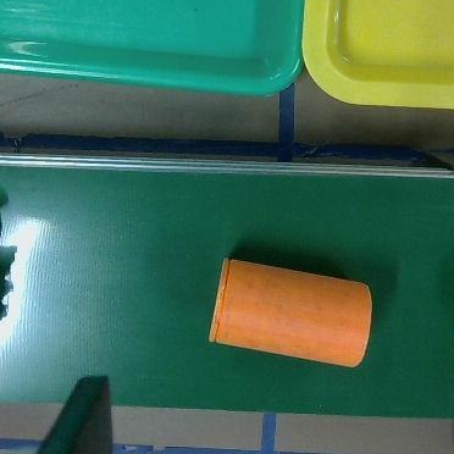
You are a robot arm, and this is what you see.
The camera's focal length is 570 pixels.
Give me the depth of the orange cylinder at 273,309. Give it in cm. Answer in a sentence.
From the lens, the orange cylinder at 273,309 is about 29.6 cm away.
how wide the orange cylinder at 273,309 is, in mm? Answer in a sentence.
The orange cylinder at 273,309 is approximately 44 mm in width.
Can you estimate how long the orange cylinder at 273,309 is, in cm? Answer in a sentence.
Based on the photo, the length of the orange cylinder at 273,309 is estimated at 8.0 cm.
